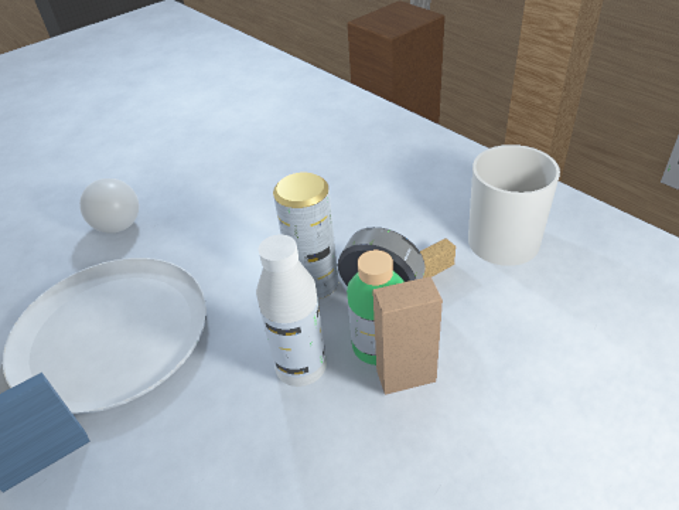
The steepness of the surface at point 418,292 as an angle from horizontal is 0 degrees.
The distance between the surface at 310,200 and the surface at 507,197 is 198 mm.
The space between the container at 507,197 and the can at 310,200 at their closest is 154 mm.
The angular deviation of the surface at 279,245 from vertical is 90 degrees.
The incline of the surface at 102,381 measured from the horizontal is 0 degrees.
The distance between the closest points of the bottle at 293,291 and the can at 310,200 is 55 mm.
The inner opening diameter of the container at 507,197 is 81 mm.
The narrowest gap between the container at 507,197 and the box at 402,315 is 149 mm.
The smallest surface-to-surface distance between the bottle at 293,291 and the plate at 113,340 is 79 mm.
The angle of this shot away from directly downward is 47 degrees.
